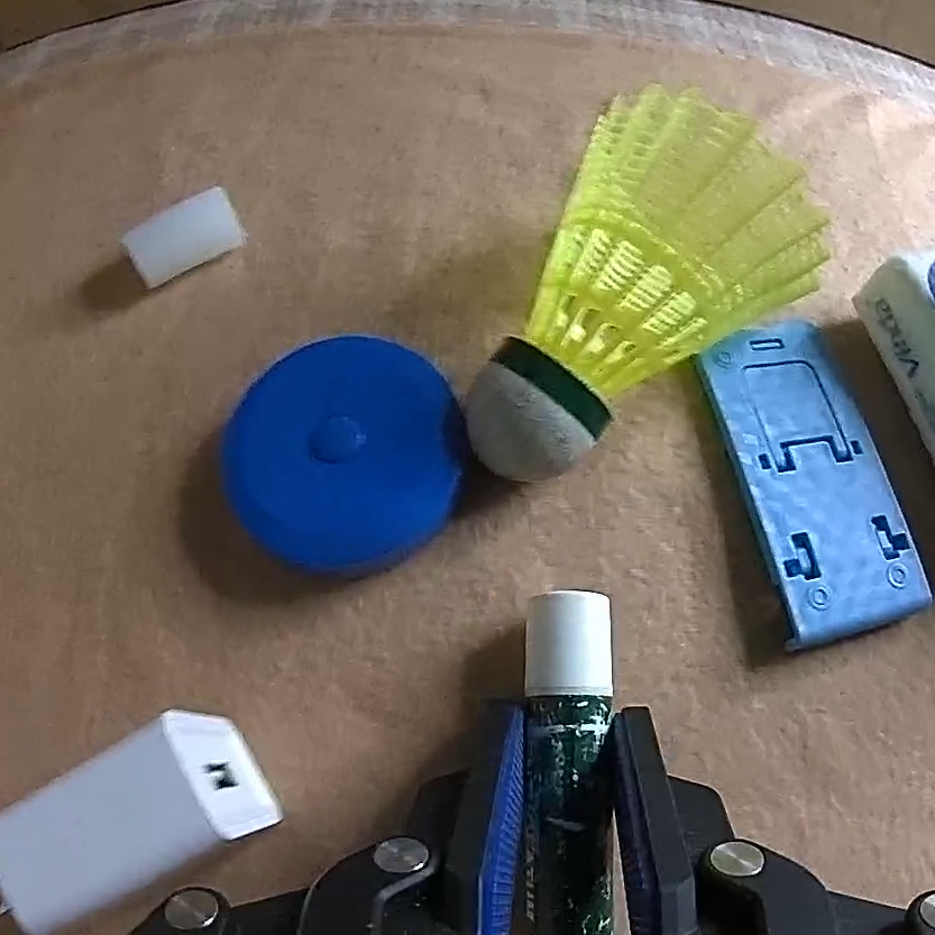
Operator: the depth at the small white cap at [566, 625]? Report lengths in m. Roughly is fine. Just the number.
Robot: 0.11
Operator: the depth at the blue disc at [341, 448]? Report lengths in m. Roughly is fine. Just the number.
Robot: 0.11
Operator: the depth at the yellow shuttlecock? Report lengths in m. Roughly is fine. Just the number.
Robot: 0.12
